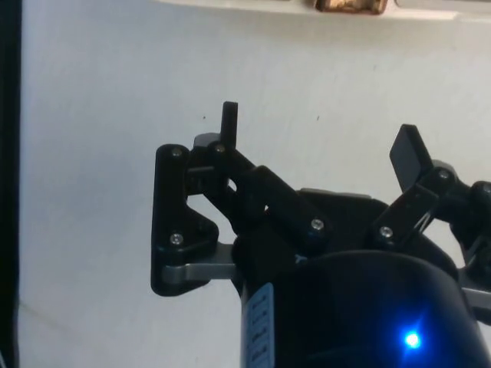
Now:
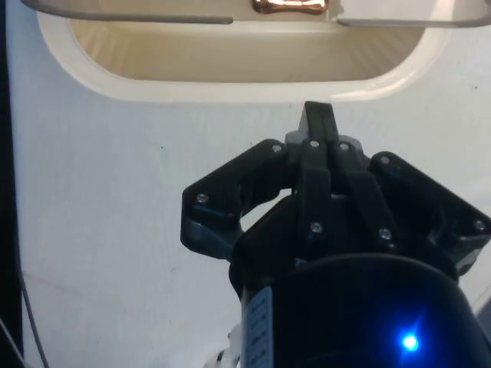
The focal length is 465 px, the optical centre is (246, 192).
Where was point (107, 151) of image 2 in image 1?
[134, 120]
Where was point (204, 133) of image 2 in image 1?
[257, 103]
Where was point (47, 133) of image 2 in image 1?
[60, 91]
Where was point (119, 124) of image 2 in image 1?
[150, 84]
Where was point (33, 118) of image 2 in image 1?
[44, 70]
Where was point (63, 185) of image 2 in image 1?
[76, 164]
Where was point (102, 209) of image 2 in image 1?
[122, 199]
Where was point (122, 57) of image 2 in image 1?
out of view
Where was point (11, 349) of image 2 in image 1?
out of view
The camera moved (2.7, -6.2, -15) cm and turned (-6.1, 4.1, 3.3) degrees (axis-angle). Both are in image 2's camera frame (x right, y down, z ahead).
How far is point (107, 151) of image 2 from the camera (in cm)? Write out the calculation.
Match in image 1: (134, 120)
Lens distortion: small
With the camera's turn undone = (134, 120) rotated by (6.1, -4.1, -3.3) degrees = (90, 74)
Shift in y = 74 - 151 = -77 px
Pixels from centre = 74 - 192 = -118 px
Depth = (focal length · move down - pixels from centre · move ahead) / shift = (465 · (-6.2) - (-118) · (-15)) / (-77) = (-2883 - 1770) / (-77) = -4653 / (-77) = 60.4 cm
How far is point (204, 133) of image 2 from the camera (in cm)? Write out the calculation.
Match in image 1: (257, 103)
Lens distortion: small
With the camera's turn undone = (257, 103) rotated by (6.1, -4.1, -3.3) degrees = (217, 51)
Shift in y = 51 - 133 = -82 px
Pixels from centre = 51 - 192 = -141 px
Depth = (focal length · move down - pixels from centre · move ahead) / shift = (465 · (-6.2) - (-141) · (-15)) / (-82) = (-2883 - 2115) / (-82) = -4998 / (-82) = 61.0 cm
